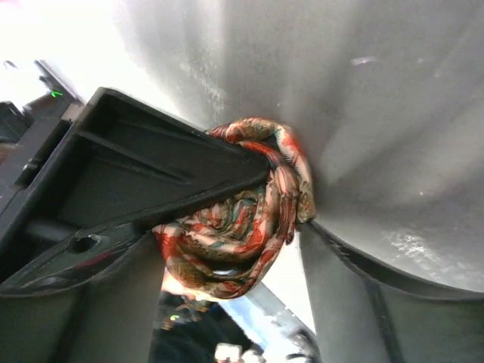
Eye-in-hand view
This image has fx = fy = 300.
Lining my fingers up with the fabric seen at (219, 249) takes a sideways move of 0.5 centimeters left.
